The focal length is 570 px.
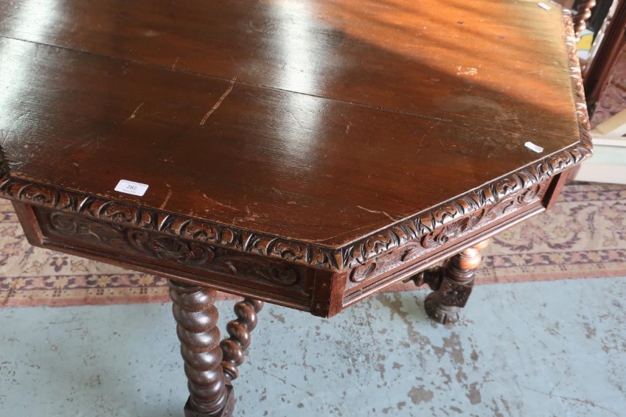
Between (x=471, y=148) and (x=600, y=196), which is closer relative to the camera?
(x=471, y=148)

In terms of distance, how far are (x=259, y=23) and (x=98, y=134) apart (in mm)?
468

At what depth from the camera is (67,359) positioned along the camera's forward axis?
57.1 inches

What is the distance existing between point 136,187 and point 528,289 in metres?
1.32

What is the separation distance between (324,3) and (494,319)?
99cm

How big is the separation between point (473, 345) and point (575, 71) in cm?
79

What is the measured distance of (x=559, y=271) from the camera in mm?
1794

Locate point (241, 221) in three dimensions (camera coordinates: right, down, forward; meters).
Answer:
(-0.10, 0.02, 0.78)

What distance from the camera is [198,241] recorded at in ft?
2.57

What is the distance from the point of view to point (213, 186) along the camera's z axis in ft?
2.72

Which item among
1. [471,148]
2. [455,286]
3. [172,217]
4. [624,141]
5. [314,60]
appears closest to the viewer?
[172,217]

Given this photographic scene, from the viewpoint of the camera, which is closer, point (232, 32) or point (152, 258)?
point (152, 258)

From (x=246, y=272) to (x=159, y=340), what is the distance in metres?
0.76

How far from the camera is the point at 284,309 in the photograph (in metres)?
1.62

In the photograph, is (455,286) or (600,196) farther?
(600,196)

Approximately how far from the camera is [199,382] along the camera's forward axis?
1170 millimetres

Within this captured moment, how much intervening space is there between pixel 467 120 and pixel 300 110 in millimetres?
285

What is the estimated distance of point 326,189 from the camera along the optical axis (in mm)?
840

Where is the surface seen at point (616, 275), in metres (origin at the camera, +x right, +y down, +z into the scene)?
(0.93, 0.21, 1.79)

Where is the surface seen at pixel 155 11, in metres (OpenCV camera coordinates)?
(-0.34, -0.42, 1.21)

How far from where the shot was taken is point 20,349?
1456mm

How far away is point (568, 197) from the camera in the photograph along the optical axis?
6.74ft

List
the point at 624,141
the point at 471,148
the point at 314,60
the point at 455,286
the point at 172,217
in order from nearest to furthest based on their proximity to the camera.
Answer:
the point at 172,217 → the point at 471,148 → the point at 314,60 → the point at 455,286 → the point at 624,141
